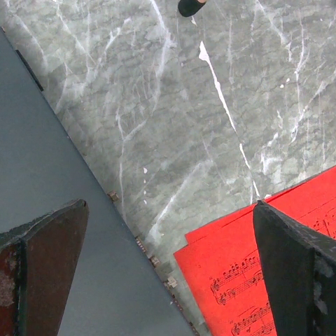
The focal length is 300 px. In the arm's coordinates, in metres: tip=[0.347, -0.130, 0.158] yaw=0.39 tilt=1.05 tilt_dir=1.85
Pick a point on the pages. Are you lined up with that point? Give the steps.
Pages: at (221, 273)
Going straight down, the gripper lands at: (148, 210)
Offset right in the picture ≈ 0.073 m
Offset up in the picture ≈ -0.060 m
Picture right, in the arm's axes = (cos(yaw), sin(yaw)) = (cos(0.39), sin(0.39)) = (0.925, 0.380)
Picture up, in the arm's axes = (-sin(yaw), cos(yaw)) = (-0.380, 0.925)
Move = offset right × picture right + offset up × picture up = 0.073 × (0.925, 0.380) + (-0.060) × (-0.380, 0.925) = (0.090, -0.028) m
Target = tip + move = (0.347, -0.130) + (0.090, -0.028) = (0.437, -0.158) m
Length of the move = √(0.090² + (-0.028)²) = 0.094 m
Lined up (within 0.02 m)? 0.094 ≥ 0.02, so no
